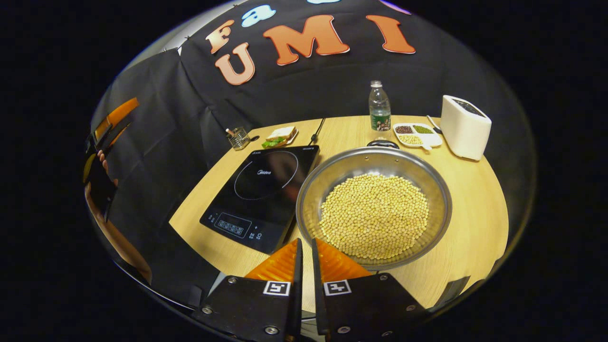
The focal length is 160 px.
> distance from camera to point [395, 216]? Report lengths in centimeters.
21.9 cm
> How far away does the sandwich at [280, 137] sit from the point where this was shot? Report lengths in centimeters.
53.7 cm
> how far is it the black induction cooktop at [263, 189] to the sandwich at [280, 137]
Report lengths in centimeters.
29.1 cm
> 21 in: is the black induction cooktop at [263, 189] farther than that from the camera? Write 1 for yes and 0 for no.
0
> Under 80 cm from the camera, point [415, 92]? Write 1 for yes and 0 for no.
1
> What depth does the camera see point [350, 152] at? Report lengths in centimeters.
30.0 cm
